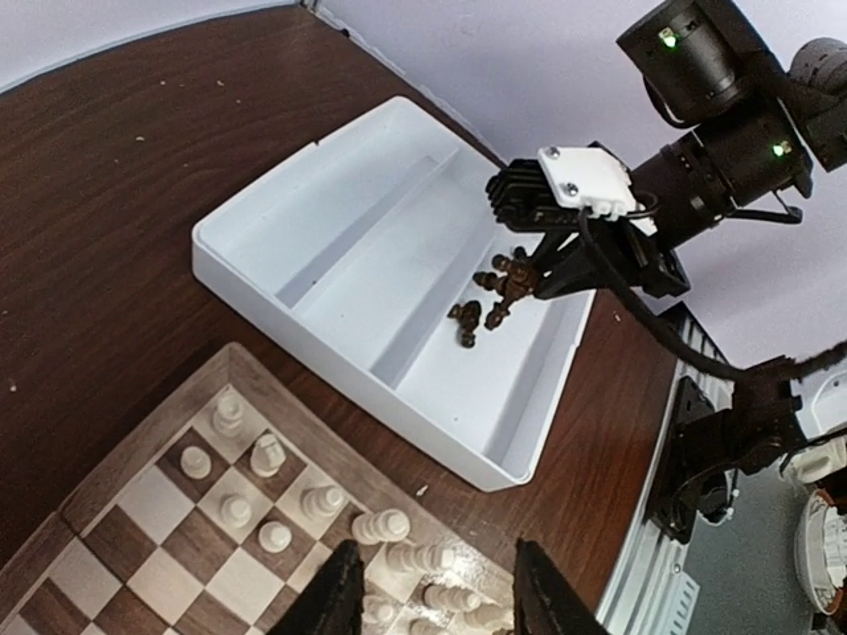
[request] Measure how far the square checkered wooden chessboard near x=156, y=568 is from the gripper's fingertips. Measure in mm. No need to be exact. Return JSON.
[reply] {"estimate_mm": 170}
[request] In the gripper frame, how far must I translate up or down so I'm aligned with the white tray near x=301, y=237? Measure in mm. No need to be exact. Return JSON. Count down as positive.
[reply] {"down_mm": -18}
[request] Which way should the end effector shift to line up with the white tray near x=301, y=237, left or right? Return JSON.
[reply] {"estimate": "left"}
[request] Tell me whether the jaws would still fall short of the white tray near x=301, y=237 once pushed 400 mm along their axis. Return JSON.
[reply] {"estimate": false}
